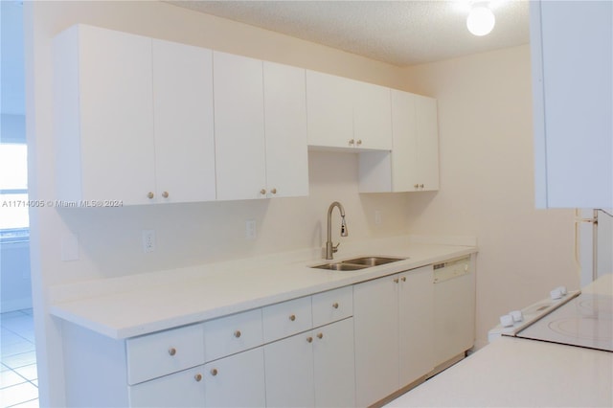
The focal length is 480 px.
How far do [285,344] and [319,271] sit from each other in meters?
0.66

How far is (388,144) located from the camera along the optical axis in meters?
3.65

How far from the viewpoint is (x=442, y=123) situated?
423 cm

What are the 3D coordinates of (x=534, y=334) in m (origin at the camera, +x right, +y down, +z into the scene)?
(0.79, 0.45, 1.66)

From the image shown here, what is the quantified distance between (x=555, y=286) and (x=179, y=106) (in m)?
3.08

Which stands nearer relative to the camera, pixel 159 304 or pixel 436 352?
pixel 159 304

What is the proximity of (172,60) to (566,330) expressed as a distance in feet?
6.67

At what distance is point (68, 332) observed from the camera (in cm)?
224

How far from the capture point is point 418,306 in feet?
11.0

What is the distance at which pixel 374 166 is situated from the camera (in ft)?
12.5

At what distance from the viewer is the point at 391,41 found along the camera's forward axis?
11.6ft

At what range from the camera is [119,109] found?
2.16m

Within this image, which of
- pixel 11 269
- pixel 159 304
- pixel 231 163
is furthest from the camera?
pixel 11 269

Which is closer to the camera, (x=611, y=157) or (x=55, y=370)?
(x=611, y=157)

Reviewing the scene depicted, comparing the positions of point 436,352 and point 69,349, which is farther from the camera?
point 436,352

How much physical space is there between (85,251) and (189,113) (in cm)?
84

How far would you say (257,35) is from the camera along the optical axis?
3.14 metres

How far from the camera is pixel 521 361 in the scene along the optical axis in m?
1.42

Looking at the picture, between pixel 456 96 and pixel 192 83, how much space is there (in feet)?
8.40

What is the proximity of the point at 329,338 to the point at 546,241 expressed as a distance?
2105mm

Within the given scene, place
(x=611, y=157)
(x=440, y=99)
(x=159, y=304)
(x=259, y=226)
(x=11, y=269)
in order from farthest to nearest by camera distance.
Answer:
(x=11, y=269) > (x=440, y=99) > (x=259, y=226) > (x=159, y=304) > (x=611, y=157)

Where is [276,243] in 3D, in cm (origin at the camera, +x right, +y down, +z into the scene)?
(-20, 27, 326)

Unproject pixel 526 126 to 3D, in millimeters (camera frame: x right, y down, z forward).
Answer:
(1727, -606, 3783)
